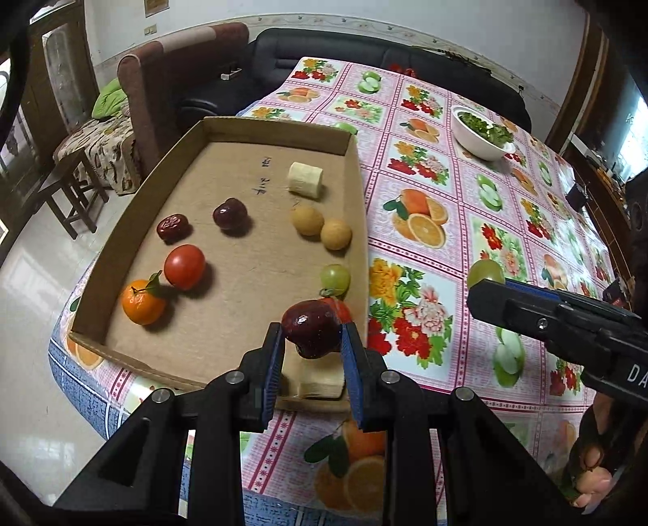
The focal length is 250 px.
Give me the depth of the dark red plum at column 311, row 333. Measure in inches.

It's roughly 4.3 in from the lens.

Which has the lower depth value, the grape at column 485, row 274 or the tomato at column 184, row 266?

The grape is closer.

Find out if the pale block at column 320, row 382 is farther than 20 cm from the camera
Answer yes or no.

No.

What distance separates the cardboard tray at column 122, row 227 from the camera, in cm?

Close to 17.3 cm.

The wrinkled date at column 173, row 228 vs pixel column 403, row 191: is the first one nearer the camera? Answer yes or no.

Yes.

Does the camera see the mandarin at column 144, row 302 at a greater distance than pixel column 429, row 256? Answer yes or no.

No.

